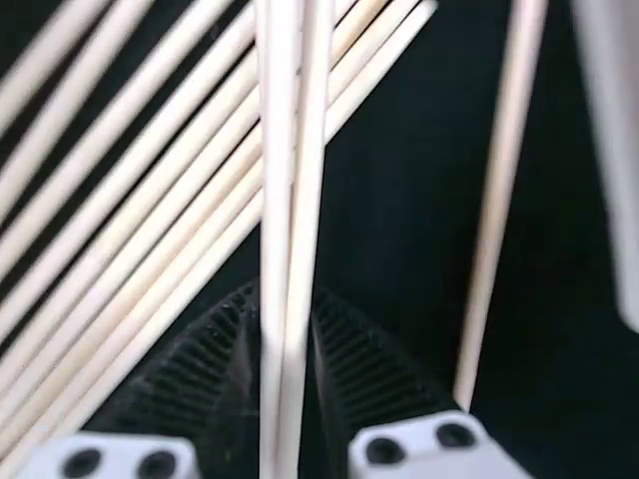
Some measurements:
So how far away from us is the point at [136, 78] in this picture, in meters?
0.116 m
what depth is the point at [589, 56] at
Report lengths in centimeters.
13.0 cm
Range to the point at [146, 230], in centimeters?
12.6 cm
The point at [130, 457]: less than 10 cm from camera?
yes
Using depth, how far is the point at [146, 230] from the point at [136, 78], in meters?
0.040 m
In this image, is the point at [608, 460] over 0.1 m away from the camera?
yes
